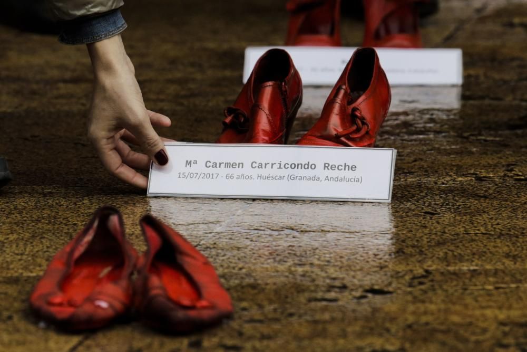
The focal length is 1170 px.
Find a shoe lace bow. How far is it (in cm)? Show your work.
Pixel: (356, 124)
Edge pixels: (350, 137), (360, 108)
Apparent size = √((360 - 350)² + (137 - 108)²) = 31 px
Physical size ≈ 3.9 cm
Depth = focal length × physical size / apparent size = 1170 × 3.9 / 31 = 147.2 cm
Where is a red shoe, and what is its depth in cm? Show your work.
Pixel: (88, 277)
Edge pixels: (59, 326), (122, 219)
Apparent size = √((122 - 59)² + (326 - 219)²) = 124 px
Physical size ≈ 12.9 cm
Depth = focal length × physical size / apparent size = 1170 × 12.9 / 124 = 121.7 cm
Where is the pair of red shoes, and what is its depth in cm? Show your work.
Pixel: (115, 288)
Edge pixels: (44, 274), (222, 287)
Apparent size = √((222 - 44)² + (287 - 274)²) = 178 px
Physical size ≈ 18.3 cm
Depth = focal length × physical size / apparent size = 1170 × 18.3 / 178 = 120.3 cm
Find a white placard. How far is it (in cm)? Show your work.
Pixel: (274, 172)
Edge pixels: (152, 172), (392, 174)
Apparent size = √((392 - 152)² + (174 - 172)²) = 240 px
Physical size ≈ 30.1 cm
Depth = focal length × physical size / apparent size = 1170 × 30.1 / 240 = 146.7 cm
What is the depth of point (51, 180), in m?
1.59
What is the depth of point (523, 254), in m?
1.30
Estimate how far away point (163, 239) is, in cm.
122.9
